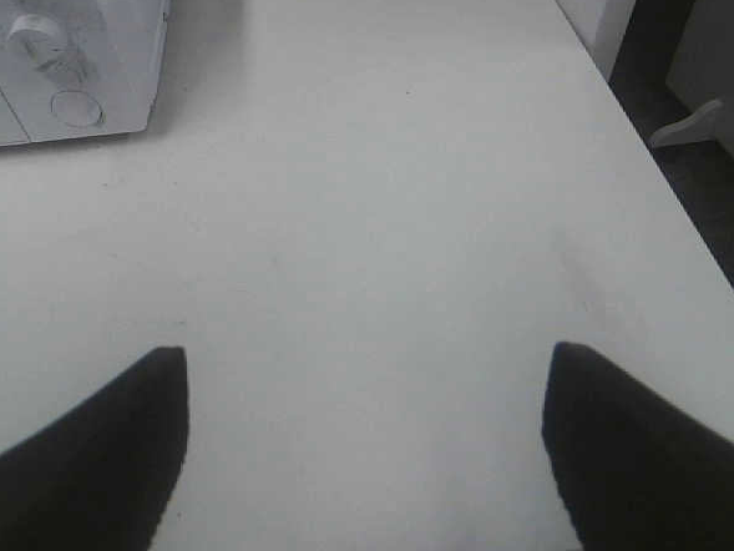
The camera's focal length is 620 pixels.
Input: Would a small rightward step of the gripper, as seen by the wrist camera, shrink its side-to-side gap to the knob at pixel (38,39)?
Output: no
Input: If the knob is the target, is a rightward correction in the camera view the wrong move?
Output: yes
